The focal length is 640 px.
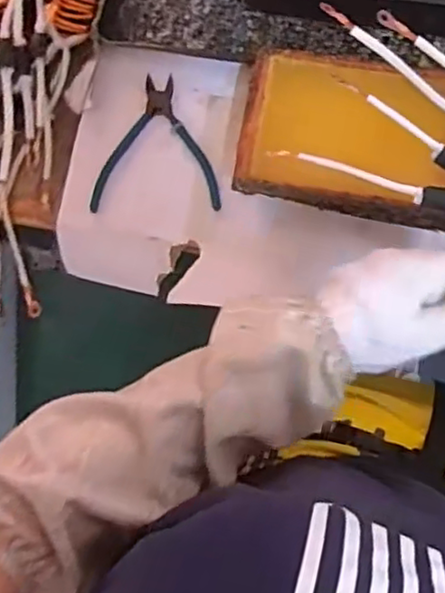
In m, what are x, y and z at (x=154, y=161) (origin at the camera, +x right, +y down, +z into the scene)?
(-0.066, -0.134, 0.630)

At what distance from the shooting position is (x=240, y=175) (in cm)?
56.3

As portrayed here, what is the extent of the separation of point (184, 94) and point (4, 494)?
39.5cm

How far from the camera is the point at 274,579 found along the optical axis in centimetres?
24.1

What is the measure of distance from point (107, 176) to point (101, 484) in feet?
1.078

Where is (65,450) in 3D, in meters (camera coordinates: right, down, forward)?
(-0.080, 0.077, 0.399)

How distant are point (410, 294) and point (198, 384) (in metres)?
0.138

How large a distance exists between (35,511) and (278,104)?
0.352 metres

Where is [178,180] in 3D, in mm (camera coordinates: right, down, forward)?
(-42, -115, 628)

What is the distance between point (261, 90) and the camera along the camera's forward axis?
0.554m

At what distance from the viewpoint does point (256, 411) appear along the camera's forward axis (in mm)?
394

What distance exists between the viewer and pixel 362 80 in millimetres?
538

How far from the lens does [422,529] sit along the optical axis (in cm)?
28.3

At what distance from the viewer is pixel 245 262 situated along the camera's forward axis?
63.6 centimetres

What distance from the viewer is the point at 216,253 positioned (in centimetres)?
63.3

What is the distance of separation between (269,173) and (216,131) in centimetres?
10.9

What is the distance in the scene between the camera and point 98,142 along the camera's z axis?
64.1 centimetres

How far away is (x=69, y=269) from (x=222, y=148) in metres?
0.192
